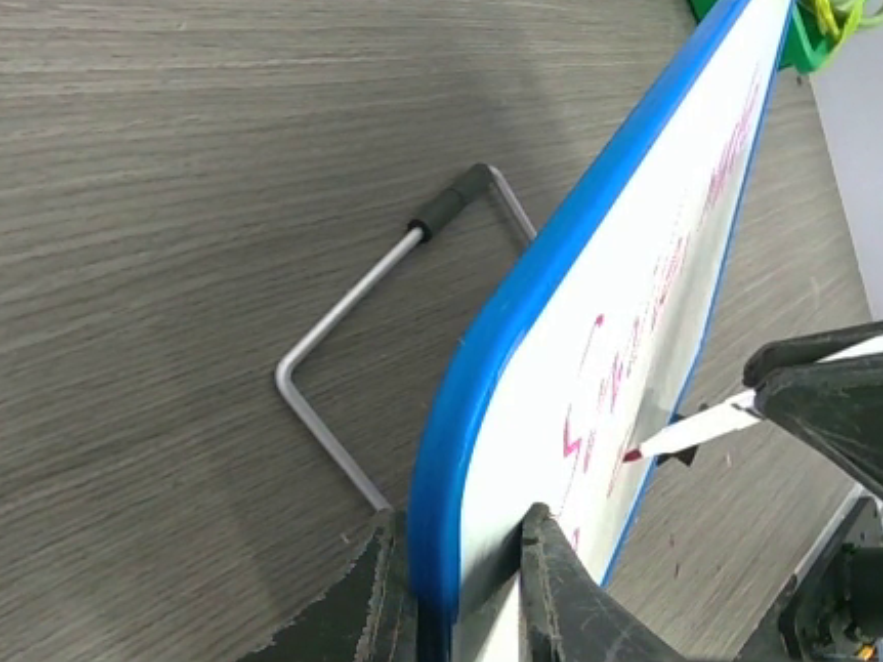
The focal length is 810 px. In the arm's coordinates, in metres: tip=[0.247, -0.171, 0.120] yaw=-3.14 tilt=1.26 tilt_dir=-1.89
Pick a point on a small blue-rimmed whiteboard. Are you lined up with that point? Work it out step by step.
Small blue-rimmed whiteboard: at (574, 361)
Going straight down, the gripper lands at: (190, 567)
Error right in the picture ~ 0.002 m
Error up in the picture ~ 0.027 m
Picture right, in the arm's axes = (cos(yaw), sin(yaw)) = (cos(-3.14), sin(-3.14)) = (-1.000, -0.002)
Picture up, in the arm's axes = (-sin(yaw), cos(yaw)) = (0.002, -1.000)
Move = error right * picture right + error up * picture up = 0.002 * (-1.000, -0.002) + 0.027 * (0.002, -1.000) = (-0.002, -0.027) m
Target = tip + move = (0.247, -0.171) + (-0.002, -0.027) = (0.245, -0.198) m
Length of the move = sqrt((-0.002)**2 + (-0.027)**2) = 0.027 m
Lined up (within 0.02 m)? 0.027 >= 0.02, so no
